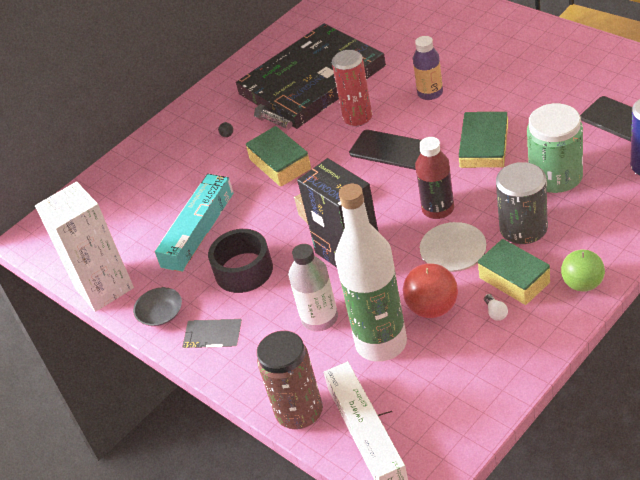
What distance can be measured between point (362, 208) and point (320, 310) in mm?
254

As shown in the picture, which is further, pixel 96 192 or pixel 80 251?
pixel 96 192

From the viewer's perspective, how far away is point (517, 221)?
1665 mm

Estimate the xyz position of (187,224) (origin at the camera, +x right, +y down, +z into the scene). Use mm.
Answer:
(-215, -25, 1804)

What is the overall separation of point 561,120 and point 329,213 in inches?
15.37

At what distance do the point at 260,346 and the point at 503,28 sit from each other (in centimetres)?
93.4

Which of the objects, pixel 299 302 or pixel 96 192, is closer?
pixel 299 302

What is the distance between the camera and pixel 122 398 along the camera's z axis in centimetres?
234.2

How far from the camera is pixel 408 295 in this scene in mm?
1600

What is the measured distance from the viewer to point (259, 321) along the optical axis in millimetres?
1685

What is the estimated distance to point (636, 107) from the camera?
1.70m

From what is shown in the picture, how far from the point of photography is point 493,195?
70.43 inches

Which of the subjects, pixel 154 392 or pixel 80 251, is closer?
pixel 80 251

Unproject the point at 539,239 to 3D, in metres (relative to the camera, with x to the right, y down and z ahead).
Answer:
(0.336, -0.001, 1.699)

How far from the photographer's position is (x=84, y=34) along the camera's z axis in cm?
188.9

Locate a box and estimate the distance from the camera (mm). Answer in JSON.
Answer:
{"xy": [305, 75], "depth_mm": 2046}

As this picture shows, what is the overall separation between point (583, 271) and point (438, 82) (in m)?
0.53

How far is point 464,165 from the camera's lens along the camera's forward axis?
183.9 cm
